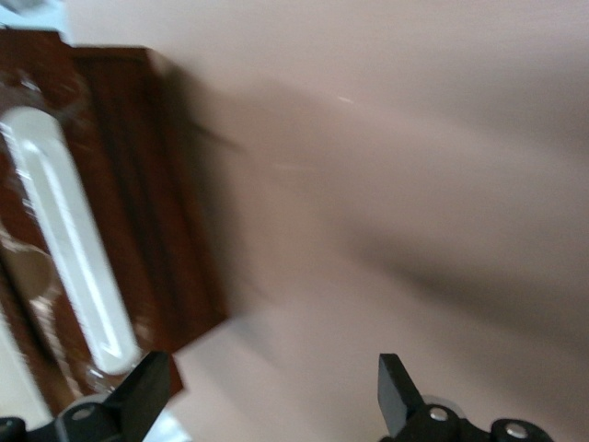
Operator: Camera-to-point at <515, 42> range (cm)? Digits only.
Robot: 17.6
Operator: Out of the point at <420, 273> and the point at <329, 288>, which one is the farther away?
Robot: point at <329, 288>
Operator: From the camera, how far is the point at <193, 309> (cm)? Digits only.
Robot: 45.8
